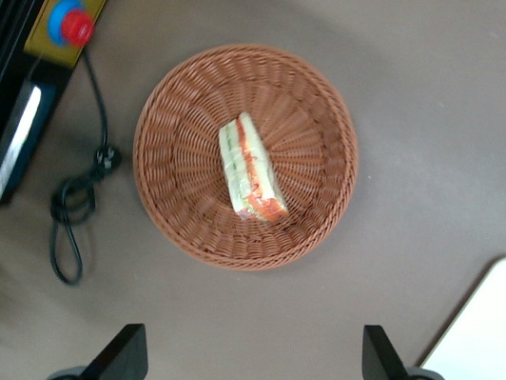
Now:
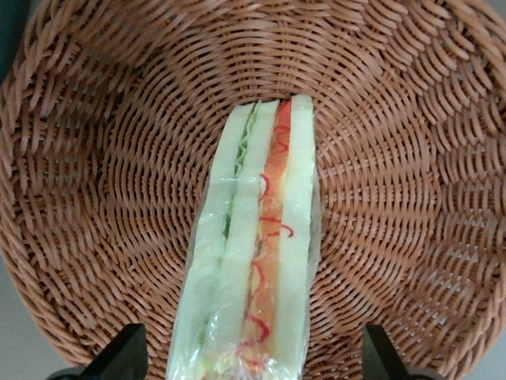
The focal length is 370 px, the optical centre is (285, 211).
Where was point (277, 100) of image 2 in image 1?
[235, 118]
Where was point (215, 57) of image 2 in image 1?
[204, 113]
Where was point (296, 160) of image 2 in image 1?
[249, 136]
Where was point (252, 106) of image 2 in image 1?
[226, 125]
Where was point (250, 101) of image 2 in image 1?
[225, 124]
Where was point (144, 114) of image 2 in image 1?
[185, 148]
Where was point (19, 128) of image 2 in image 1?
[144, 171]
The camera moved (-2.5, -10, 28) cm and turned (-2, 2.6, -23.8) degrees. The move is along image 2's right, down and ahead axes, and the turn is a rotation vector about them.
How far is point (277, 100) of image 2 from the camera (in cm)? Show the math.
Same point in image 1: (235, 118)
Lens distortion: small
Corrected for the turn = (235, 118) rotated by (2, -2.6, 23.8) degrees = (263, 88)
Shift in x = 263 - 277 = -14 px
Pixels from centre = 263 - 285 = -22 px
Depth = (focal length × move right - pixels from centre × move ahead) / shift = (370 × (-2.5) - (-22) × 28) / (-14) = (-925 - (-616)) / (-14) = -309 / (-14) = 22.1 cm
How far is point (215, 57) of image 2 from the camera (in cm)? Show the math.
Same point in image 1: (204, 113)
Lens distortion: small
Corrected for the turn = (204, 113) rotated by (2, -2.6, 23.8) degrees = (236, 70)
Shift in x = 236 - 215 = 21 px
Pixels from centre = 236 - 285 = -49 px
Depth = (focal length × move right - pixels from centre × move ahead) / shift = (370 × (-2.5) - (-49) × 28) / 21 = (-925 - (-1372)) / 21 = 447 / 21 = 21.3 cm
